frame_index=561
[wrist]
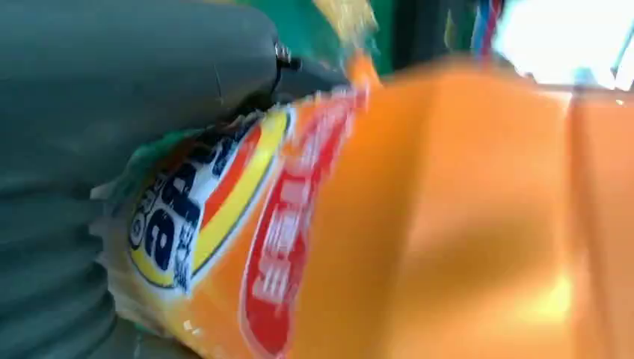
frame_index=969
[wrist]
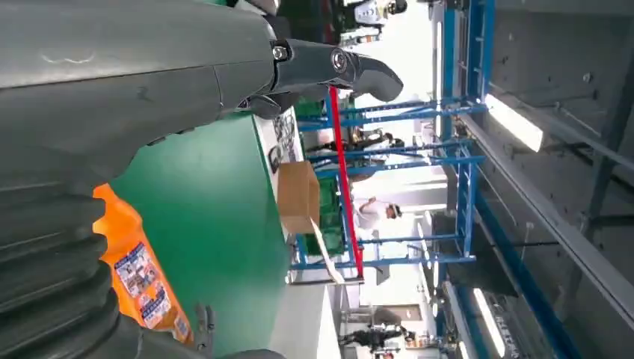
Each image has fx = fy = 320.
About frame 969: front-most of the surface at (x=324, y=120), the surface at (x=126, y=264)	the surface at (x=126, y=264)
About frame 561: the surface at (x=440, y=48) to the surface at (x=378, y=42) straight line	176 mm
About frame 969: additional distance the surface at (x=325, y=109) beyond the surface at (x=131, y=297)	2623 mm
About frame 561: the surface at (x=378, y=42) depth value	707 mm
